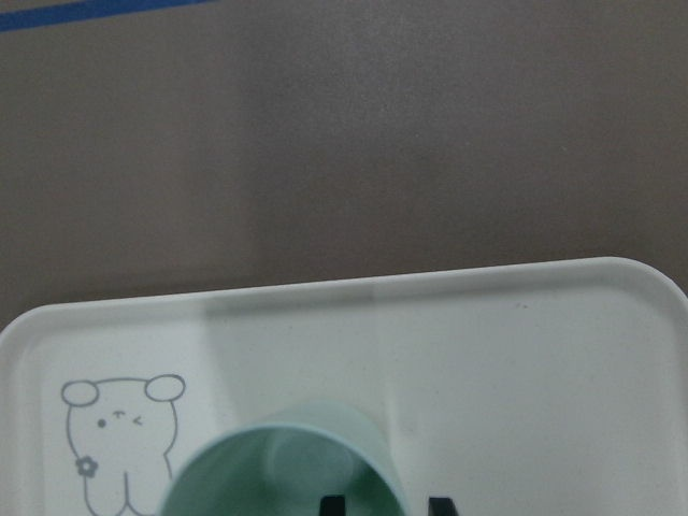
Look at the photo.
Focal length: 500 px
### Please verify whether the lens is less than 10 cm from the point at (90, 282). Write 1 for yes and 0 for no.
0

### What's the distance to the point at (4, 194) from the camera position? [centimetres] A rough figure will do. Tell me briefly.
Somewhere near 25 cm.

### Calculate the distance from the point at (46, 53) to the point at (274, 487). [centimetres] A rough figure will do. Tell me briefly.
My estimate is 24 cm.

